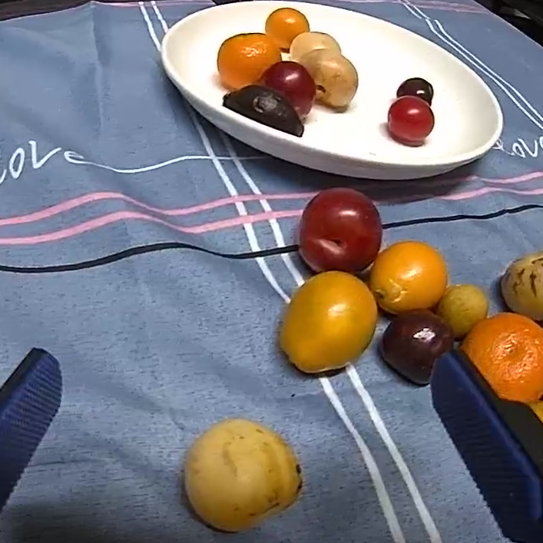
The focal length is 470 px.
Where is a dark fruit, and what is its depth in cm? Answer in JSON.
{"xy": [267, 107], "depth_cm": 25.0}
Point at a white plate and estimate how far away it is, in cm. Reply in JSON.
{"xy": [468, 100], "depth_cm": 34.3}
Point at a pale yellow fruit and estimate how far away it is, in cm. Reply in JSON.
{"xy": [242, 475], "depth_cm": 12.5}
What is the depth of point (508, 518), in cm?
6.6
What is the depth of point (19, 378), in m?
0.09
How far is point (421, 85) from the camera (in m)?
0.33
